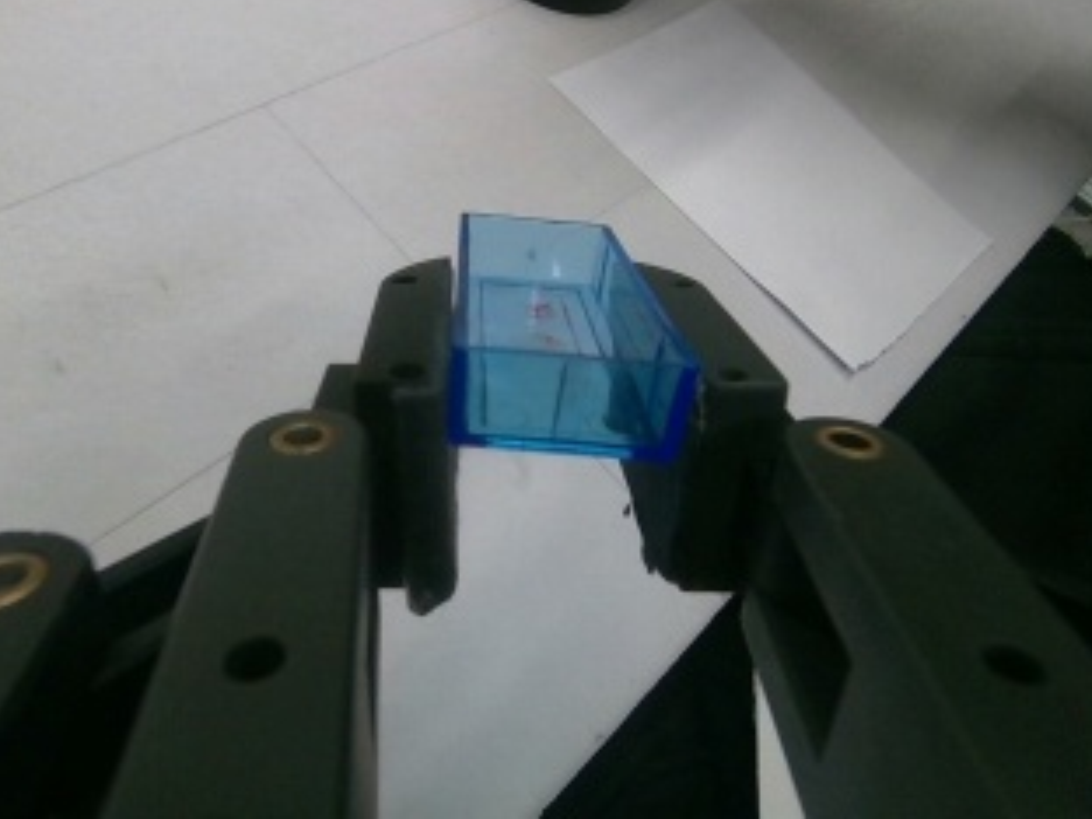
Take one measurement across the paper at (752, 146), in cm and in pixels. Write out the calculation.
True size ≈ 14.7 cm
Opposite edges: (640, 39), (924, 309)
Size in the image = √((924 − 640)² + (309 − 39)²) = 392 px
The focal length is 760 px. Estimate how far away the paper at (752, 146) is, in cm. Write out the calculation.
Distance from the camera = focal length × true size / size in the image = 760 × 14.7 / 392 = 28.5 cm
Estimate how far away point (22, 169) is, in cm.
20.6
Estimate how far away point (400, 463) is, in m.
0.085
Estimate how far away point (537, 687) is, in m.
0.175
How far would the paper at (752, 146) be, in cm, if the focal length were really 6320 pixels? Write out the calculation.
Distance from the camera = focal length × true size / size in the image = 6320 × 14.7 / 392 = 237.0 cm
